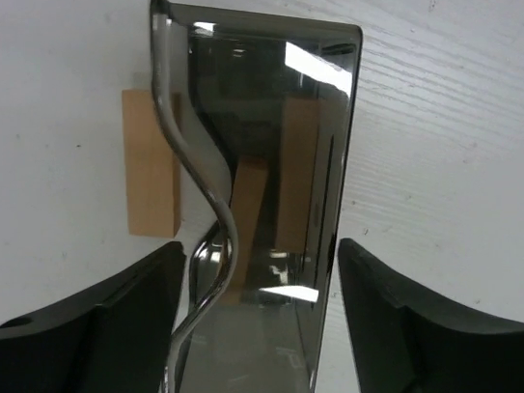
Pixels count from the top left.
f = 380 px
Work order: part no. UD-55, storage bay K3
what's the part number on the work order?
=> UD-55
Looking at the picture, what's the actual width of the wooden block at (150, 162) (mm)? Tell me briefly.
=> To fit around the wooden block at (150, 162), the fingers should spread 27 mm.
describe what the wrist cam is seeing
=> A shiny see-through object with a wavy left edge sits between two gripper fingers, over a pale surface with faint grain lines. A few flat rectangular wood-like pieces are visible, one left of the object and others seen through or reflected in it.
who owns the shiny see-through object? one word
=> Unknown
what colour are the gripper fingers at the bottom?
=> Black
